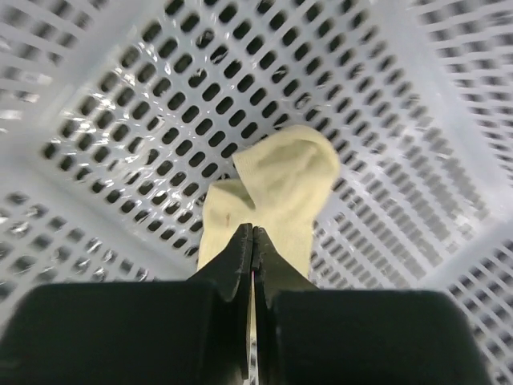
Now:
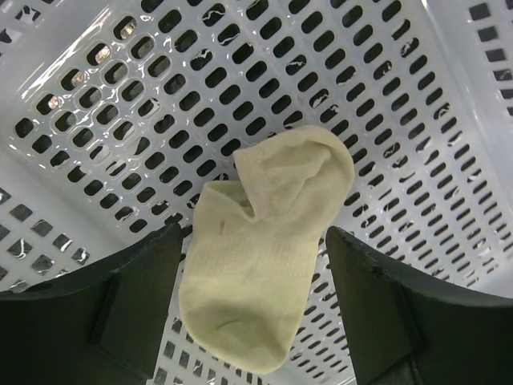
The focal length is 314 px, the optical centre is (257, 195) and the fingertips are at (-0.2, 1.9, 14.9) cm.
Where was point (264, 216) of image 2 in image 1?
[264, 207]
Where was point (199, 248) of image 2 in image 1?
[209, 239]
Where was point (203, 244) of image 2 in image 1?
[212, 236]
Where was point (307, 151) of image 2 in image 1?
[296, 148]
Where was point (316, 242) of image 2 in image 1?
[310, 226]
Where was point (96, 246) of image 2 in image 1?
[120, 246]
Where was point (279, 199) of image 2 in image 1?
[275, 191]
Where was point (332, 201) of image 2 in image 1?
[321, 189]
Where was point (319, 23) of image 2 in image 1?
[297, 36]
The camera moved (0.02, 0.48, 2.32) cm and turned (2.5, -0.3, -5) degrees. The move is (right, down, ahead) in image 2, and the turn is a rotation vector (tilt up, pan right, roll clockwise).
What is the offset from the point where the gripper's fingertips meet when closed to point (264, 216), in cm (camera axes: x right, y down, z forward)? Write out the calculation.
Match in image 1: (264, 207)
Lens distortion: small
Corrected for the turn = (264, 207) rotated by (-2.5, 0.3, 5) degrees = (264, 221)
Parallax in y = 221 - 216 = 5 px, too small to triangulate
Depth by eye ≈ 14.9 cm
Right of the camera = (x - centre x) * depth / focal length = (264 - 257) * 14.9 / 314 = 0.3 cm
Down from the camera = (y - centre y) * depth / focal length = (216 - 195) * 14.9 / 314 = 1.0 cm
Offset = (right, down, depth) - fingertips = (0.3, 1.0, 14.9) - (-0.2, 1.9, 14.9) = (0.5, -0.9, 0.0) cm
Between the fingers? maybe
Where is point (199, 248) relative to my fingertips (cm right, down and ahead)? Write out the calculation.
Match in image 1: (209, 239)
Lens distortion: small
Corrected for the turn = (209, 239) rotated by (-2.5, 0.3, 5) degrees = (206, 249)
Parallax in x = 206 - 199 = 7 px, too small to triangulate
Depth by eye ≈ 15.7 cm
Right of the camera = (x - centre x) * depth / focal length = (199 - 257) * 15.7 / 314 = -2.9 cm
Down from the camera = (y - centre y) * depth / focal length = (248 - 195) * 15.7 / 314 = 2.6 cm
Offset = (right, down, depth) - fingertips = (-2.9, 2.6, 15.7) - (-0.2, 1.9, 14.9) = (-2.7, 0.7, 0.8) cm
Between the fingers? maybe
